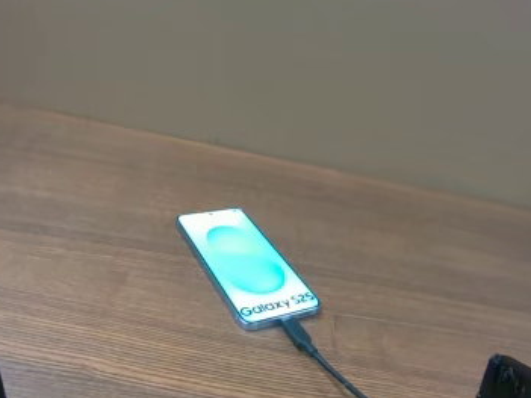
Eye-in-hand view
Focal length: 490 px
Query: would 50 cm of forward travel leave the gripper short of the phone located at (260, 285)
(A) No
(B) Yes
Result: A
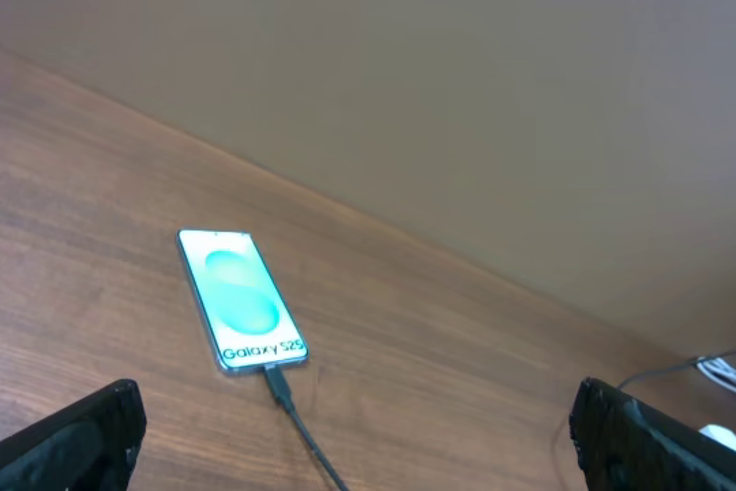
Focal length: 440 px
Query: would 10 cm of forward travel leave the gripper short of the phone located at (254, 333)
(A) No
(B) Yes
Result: B
